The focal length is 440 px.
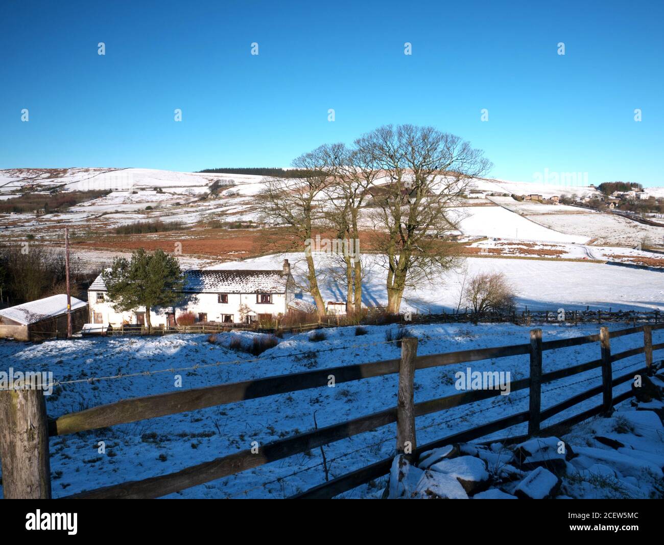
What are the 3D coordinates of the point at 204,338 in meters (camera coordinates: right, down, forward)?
(-6.13, 3.16, 21.34)

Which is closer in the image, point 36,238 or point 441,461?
point 441,461

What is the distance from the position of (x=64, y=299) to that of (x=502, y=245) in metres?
53.1

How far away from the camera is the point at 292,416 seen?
11.1 m

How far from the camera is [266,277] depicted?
4253 centimetres

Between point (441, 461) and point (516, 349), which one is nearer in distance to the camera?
point (441, 461)

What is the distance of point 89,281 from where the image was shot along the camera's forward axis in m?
48.3

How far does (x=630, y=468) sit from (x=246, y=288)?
3854cm

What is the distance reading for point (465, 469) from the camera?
11.5 ft

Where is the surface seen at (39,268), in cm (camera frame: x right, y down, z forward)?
(-3020, -45, 4584)

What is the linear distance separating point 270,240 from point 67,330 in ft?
64.9

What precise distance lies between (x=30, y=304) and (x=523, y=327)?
3651 cm

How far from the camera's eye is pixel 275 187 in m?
30.7

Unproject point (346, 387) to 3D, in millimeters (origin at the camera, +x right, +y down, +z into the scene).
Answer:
(429, 3518, 13555)

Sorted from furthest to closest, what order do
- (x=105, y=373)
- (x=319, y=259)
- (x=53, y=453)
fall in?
(x=319, y=259)
(x=105, y=373)
(x=53, y=453)

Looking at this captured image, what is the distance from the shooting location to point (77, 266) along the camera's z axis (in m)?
52.0

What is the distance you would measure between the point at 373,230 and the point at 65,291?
3305cm

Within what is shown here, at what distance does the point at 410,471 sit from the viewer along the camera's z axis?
12.1 feet

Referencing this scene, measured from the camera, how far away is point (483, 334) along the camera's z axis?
20.8m

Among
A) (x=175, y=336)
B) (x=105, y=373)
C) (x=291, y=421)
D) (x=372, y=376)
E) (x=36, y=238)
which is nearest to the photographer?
(x=372, y=376)

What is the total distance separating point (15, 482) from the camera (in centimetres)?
234

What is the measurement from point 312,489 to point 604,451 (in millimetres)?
3294

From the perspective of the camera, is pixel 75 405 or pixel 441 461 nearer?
pixel 441 461
